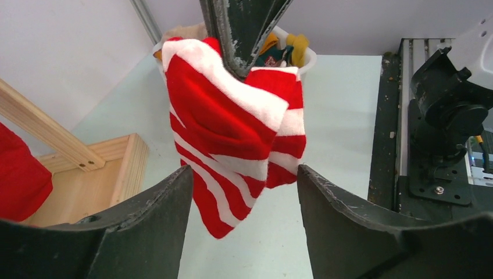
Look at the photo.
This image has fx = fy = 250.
How far are the tips of the gripper jaws from the red-and-white striped fabric sock, in m? Round it. 0.04 meters
